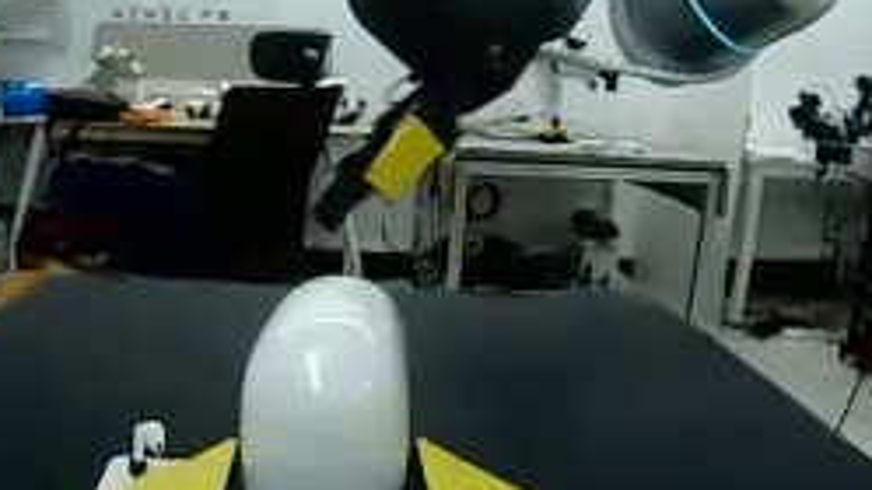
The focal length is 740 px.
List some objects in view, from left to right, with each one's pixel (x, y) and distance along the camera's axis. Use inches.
blue plastic bin: [22, 99], 109.7 in
black office chair: [246, 218], 92.5 in

